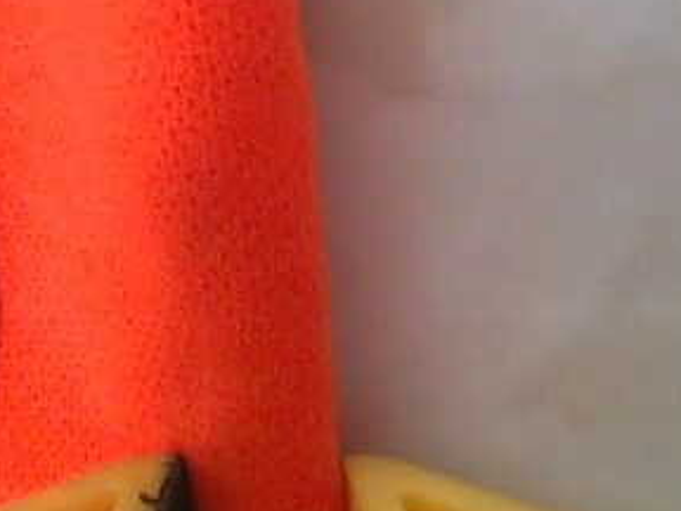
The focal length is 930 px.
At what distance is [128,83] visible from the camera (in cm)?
8.9

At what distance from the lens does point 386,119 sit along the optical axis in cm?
9.5

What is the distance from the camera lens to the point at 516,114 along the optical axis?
89 mm

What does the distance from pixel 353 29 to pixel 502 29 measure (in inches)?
0.62

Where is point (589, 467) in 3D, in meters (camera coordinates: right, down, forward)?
(0.023, 0.019, 0.090)

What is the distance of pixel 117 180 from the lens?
94mm

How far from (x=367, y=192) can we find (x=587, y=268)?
0.023 metres

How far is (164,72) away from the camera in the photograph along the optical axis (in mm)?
87

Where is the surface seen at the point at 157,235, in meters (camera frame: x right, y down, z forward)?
(-0.018, -0.002, 0.090)

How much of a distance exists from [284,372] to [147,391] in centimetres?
1.7

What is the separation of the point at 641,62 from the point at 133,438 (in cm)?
6.3

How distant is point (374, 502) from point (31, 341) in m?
0.049

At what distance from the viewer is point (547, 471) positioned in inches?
3.62

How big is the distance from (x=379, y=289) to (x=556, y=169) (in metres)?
0.022

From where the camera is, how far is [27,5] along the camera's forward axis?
0.101m

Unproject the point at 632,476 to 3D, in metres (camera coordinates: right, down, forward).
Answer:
(0.026, 0.020, 0.089)

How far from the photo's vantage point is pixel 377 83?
0.311 feet

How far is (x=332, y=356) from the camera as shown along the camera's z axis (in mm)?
95
